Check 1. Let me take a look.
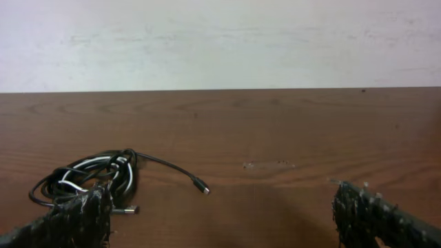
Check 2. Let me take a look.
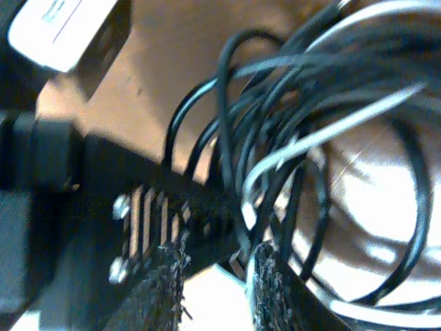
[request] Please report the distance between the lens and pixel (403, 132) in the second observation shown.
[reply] Pixel (403, 132) in the second observation shown sits about 10.8cm away.
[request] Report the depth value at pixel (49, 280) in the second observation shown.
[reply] The camera is 8.1cm from pixel (49, 280) in the second observation shown.
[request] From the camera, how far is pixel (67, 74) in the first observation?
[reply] Around 61.2cm.
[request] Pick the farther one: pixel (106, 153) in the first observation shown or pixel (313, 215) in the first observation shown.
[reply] It would be pixel (106, 153) in the first observation shown.
